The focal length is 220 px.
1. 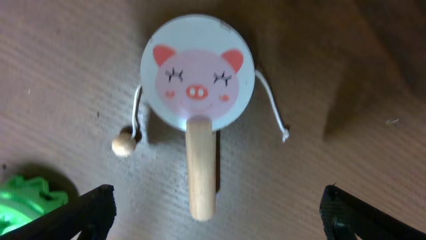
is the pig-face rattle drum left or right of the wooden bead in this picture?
right

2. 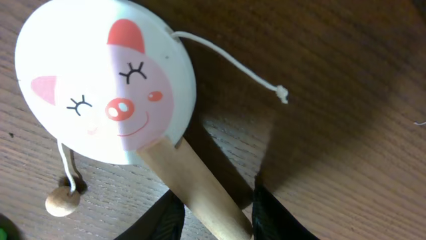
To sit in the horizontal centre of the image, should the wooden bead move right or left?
right

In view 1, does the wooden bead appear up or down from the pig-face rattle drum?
down

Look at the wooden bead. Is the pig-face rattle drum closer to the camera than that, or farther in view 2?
closer

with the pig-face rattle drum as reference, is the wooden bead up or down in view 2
down

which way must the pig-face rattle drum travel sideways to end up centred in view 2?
right

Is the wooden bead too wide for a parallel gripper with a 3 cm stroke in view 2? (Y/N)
N

